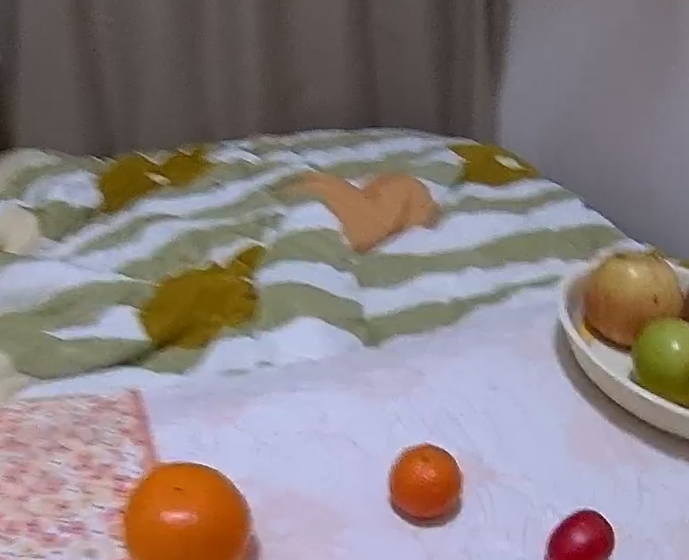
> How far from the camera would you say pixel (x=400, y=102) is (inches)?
Its depth is about 63.7 in.
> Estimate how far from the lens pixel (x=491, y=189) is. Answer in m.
Estimated at 1.135 m.
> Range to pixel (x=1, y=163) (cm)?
The depth is 119.9 cm.
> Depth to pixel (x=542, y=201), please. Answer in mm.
1089 mm, roughly.
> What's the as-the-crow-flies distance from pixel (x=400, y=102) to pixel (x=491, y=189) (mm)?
About 574 mm, straight-line.
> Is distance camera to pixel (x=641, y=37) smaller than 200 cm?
yes
